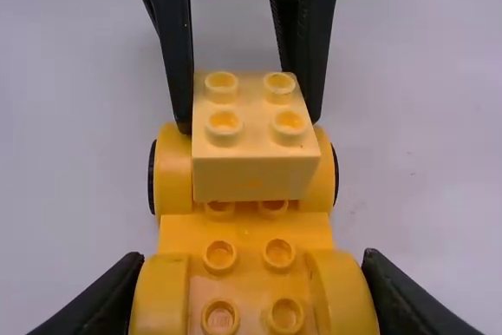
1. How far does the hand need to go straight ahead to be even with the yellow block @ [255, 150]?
6 millimeters
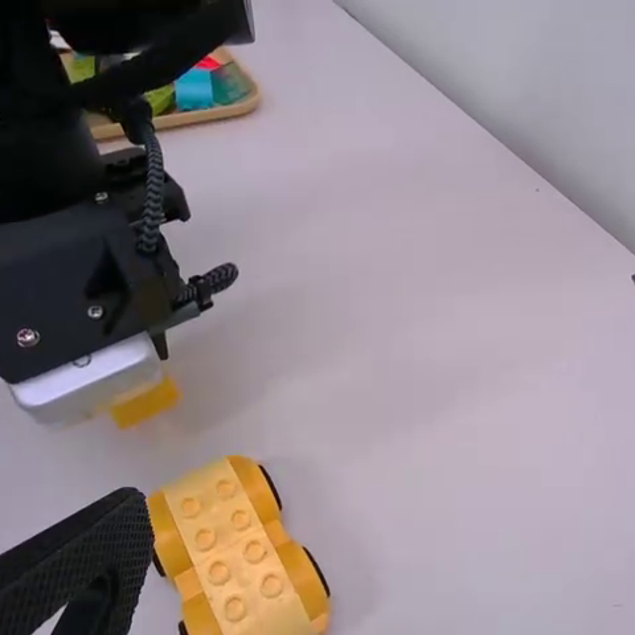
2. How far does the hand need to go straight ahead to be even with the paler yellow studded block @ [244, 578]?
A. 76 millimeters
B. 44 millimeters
A
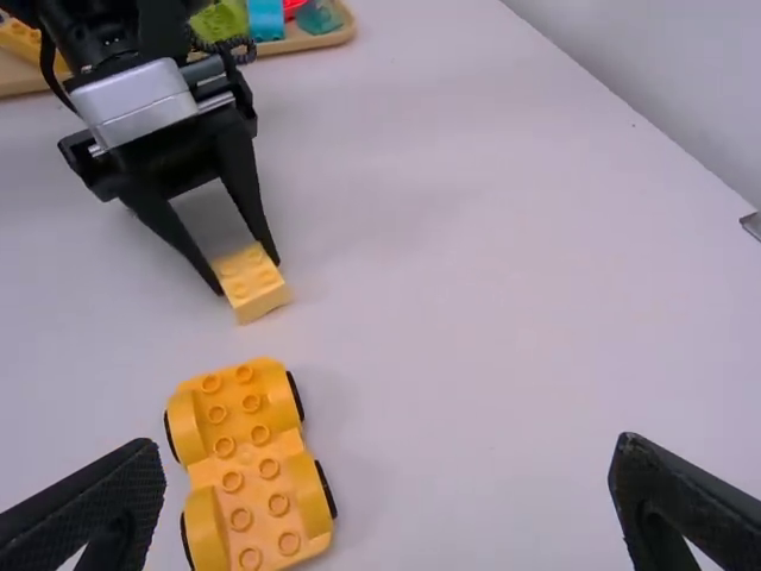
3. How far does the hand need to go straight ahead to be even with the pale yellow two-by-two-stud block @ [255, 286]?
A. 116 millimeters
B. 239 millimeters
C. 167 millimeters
C
